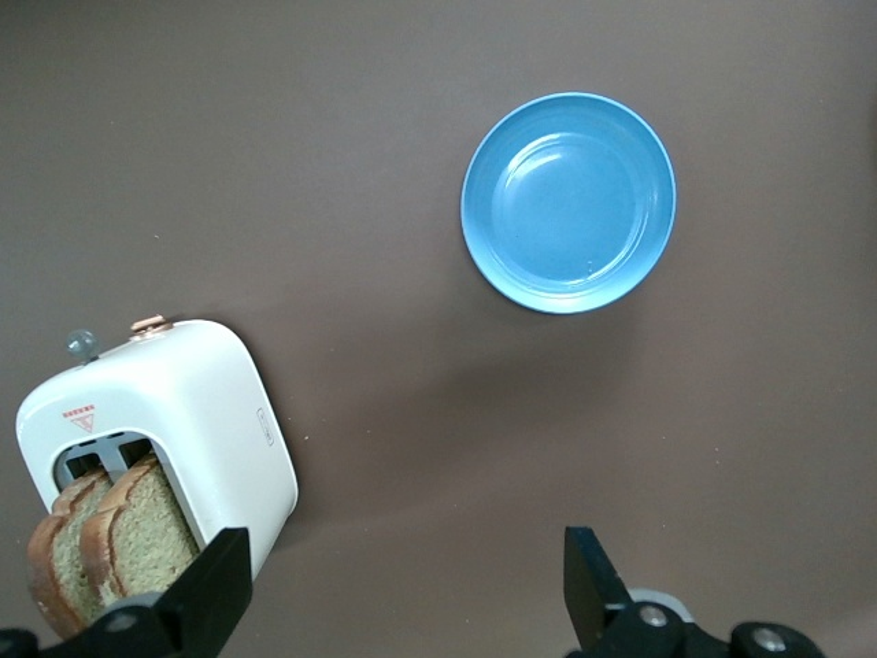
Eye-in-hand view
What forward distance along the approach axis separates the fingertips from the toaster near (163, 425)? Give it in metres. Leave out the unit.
0.217

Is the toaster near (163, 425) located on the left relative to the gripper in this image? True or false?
True.

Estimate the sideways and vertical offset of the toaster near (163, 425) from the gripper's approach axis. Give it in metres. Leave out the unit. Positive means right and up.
-0.193, -0.023

